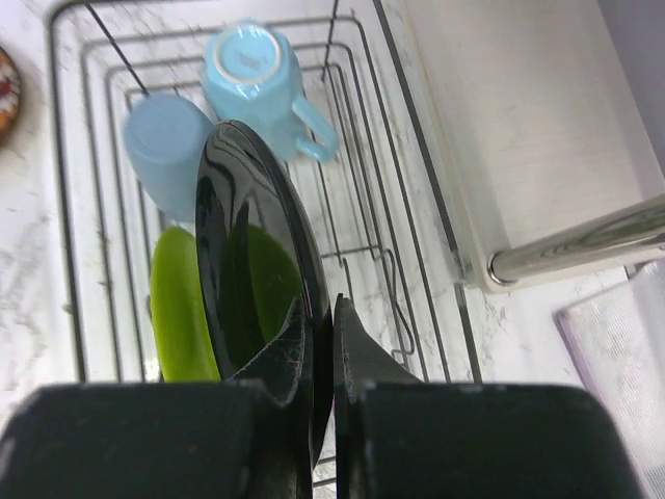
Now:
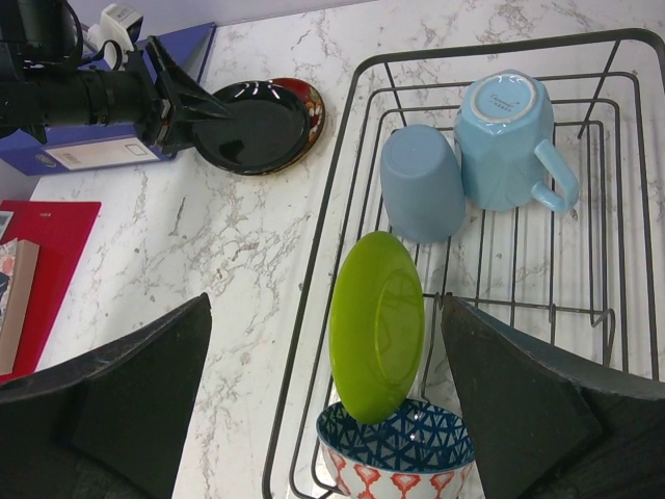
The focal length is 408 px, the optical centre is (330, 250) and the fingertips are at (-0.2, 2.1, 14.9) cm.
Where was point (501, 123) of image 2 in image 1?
[253, 84]
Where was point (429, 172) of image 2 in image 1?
[189, 151]
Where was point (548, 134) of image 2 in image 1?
[299, 88]
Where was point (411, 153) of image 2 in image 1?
[163, 133]
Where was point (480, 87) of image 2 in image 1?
[221, 43]
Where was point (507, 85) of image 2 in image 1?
[250, 40]
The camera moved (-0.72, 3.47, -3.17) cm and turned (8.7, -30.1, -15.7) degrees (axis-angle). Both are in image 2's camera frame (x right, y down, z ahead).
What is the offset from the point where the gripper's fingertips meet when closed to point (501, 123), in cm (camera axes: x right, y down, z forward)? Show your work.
In image 1: (253, 84)
Lens distortion: small
With the camera's turn undone = (253, 84) rotated by (-8.7, 30.1, 15.7) degrees = (512, 160)
Disparity in y = 160 - 123 = 37 px
Pixels from centre = 160 - 250 = -90 px
Depth = (focal length × move down - pixels from centre × move ahead) / disparity = (408 × 3.47 - (-90) × (-3.17)) / 37 = (1415.76 - 285.3) / 37 = 1130.46 / 37 = 30.6 cm
Right of the camera = (x - centre x) × depth / focal length = (501 - 330) × 30.6 / 408 = 12.8 cm
Down from the camera = (y - centre y) × depth / focal length = (123 - 250) × 30.6 / 408 = -9.5 cm
Offset = (right, down, depth) - fingertips = (12.8, -9.5, 30.6) - (-0.2, 2.1, 14.9) = (13.0, -11.6, 15.7) cm
If I closed now, would that point be between the fingertips? no
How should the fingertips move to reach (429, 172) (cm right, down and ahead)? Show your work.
In image 1: (189, 151)
Lens distortion: small
With the camera's turn undone = (189, 151) rotated by (-8.7, 30.1, 15.7) degrees = (430, 213)
Disparity in y = 213 - 172 = 41 px
Pixels from centre = 213 - 250 = -37 px
Depth = (focal length × move down - pixels from centre × move ahead) / disparity = (408 × 3.47 - (-37) × (-3.17)) / 41 = (1415.76 - 117.29) / 41 = 1298.47 / 41 = 31.7 cm
Right of the camera = (x - centre x) × depth / focal length = (429 - 330) × 31.7 / 408 = 7.7 cm
Down from the camera = (y - centre y) × depth / focal length = (172 - 250) × 31.7 / 408 = -6.1 cm
Offset = (right, down, depth) - fingertips = (7.7, -6.1, 31.7) - (-0.2, 2.1, 14.9) = (7.9, -8.2, 16.8) cm
If I closed now, would that point be between the fingertips? no
